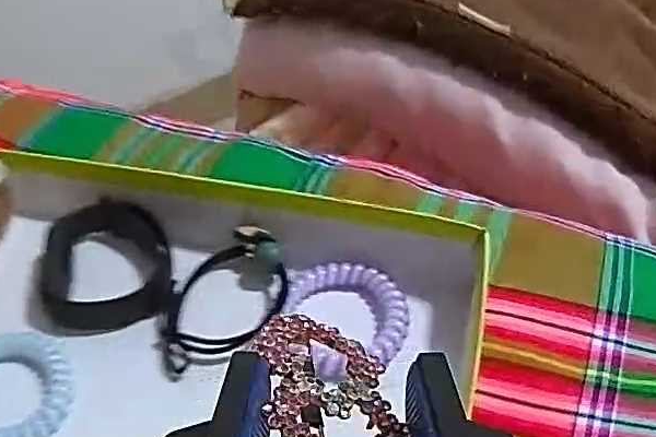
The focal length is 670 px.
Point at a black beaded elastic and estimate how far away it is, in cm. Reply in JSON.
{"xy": [255, 244], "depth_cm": 26.5}
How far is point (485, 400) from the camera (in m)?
0.221
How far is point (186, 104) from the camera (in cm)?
125.9
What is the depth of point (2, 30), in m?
0.930
